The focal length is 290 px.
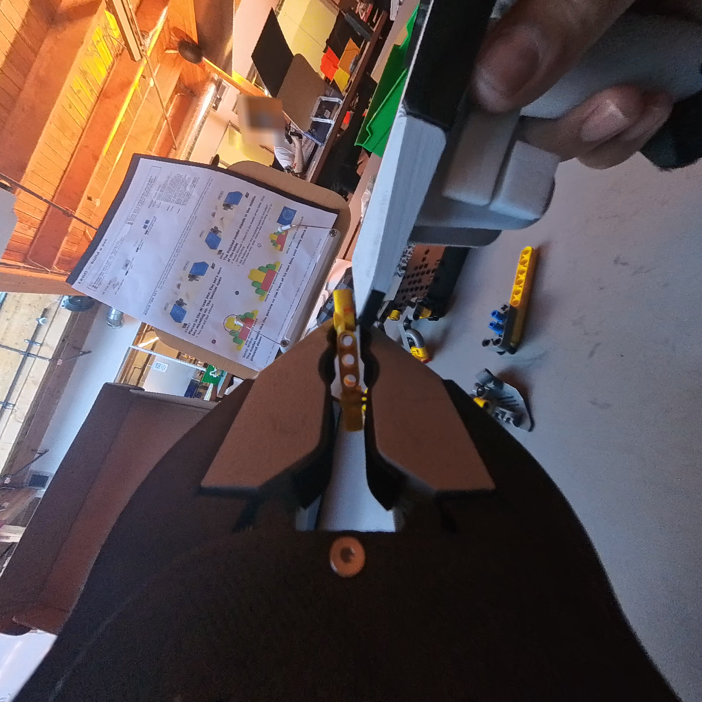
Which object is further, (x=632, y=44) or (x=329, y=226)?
(x=329, y=226)

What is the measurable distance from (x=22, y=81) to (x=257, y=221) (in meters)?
4.838

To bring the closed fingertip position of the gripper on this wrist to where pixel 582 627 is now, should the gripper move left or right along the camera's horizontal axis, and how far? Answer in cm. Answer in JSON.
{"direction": "right", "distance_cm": 3.4}

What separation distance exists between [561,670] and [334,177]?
214.7 cm

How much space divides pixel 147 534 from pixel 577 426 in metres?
0.177

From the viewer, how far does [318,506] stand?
317 mm

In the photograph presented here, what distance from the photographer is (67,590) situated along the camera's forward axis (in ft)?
1.376

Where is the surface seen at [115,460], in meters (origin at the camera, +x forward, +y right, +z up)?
(0.490, -0.392, -0.182)

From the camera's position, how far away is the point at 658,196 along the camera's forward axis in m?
0.155

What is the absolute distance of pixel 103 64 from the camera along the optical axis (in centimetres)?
398.4

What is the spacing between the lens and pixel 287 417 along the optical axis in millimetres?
82

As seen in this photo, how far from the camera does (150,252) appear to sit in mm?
506

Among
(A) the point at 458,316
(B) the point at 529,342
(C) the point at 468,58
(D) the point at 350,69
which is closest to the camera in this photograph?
(C) the point at 468,58

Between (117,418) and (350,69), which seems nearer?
(117,418)

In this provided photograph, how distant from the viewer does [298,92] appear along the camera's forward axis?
1.728 metres

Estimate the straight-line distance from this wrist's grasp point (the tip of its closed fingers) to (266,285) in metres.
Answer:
0.362

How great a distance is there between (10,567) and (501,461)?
64.4 cm

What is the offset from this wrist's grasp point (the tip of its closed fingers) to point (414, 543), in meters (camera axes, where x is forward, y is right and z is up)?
(-0.101, 0.011, -0.049)

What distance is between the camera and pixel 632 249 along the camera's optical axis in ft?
0.513

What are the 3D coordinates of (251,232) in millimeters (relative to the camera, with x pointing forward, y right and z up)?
(486, -164, 196)

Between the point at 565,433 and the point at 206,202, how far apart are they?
22.57 inches

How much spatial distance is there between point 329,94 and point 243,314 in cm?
208.1

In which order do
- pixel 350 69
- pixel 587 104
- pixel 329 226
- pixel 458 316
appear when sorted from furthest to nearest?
pixel 350 69 > pixel 329 226 > pixel 458 316 > pixel 587 104

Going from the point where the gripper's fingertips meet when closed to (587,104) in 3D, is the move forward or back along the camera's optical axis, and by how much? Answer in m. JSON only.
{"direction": "back", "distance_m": 0.053}

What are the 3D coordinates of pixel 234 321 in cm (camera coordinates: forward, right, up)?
(46.5, -18.3, 4.7)

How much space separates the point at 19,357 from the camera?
4.866 meters

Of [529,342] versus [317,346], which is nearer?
[317,346]
